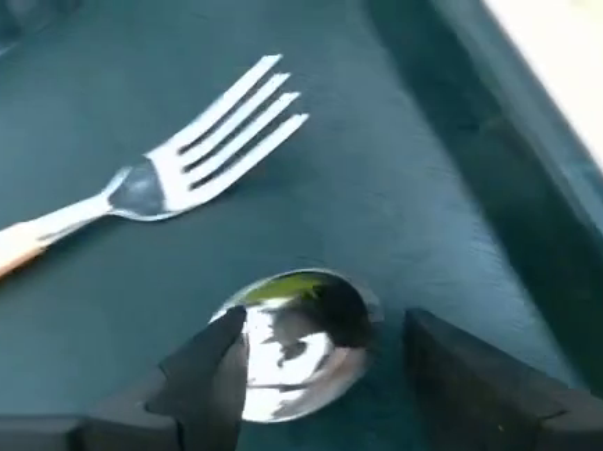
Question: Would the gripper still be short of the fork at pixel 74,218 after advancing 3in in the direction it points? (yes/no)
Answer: No

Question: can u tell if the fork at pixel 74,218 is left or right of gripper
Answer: Left

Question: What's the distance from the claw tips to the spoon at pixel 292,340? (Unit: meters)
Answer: 0.010m

